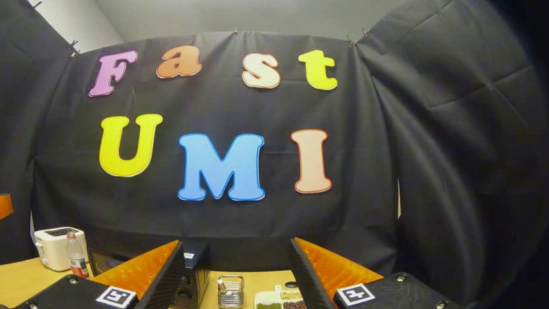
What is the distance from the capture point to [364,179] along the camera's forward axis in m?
0.877

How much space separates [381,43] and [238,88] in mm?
876

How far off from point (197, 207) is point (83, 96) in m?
0.916

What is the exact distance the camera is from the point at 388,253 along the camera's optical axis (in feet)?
2.545

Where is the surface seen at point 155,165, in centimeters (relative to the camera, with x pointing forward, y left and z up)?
(76.3, 48.2, -5.1)

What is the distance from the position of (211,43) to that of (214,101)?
0.442 m

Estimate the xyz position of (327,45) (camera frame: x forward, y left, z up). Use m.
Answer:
(1.103, -0.357, 0.746)

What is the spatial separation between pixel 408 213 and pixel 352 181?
32.3 cm

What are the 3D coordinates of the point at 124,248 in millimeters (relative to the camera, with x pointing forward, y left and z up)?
(650, 623, -471)

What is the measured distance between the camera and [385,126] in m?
0.928

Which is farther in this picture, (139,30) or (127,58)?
(139,30)

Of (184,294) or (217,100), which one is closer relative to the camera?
(184,294)

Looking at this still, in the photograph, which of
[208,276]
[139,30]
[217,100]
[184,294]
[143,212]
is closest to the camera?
[184,294]

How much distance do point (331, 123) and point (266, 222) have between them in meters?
0.566

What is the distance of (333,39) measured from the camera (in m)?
1.132

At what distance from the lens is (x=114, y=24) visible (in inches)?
57.24

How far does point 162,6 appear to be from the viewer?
143.4 cm

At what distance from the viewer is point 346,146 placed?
0.928 metres

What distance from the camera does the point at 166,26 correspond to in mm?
1718

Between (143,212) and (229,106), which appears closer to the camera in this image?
(143,212)

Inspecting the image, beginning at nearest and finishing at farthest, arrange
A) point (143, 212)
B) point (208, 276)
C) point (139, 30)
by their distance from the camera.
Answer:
1. point (208, 276)
2. point (143, 212)
3. point (139, 30)

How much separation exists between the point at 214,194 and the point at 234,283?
0.396m

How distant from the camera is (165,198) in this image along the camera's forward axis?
0.743 metres
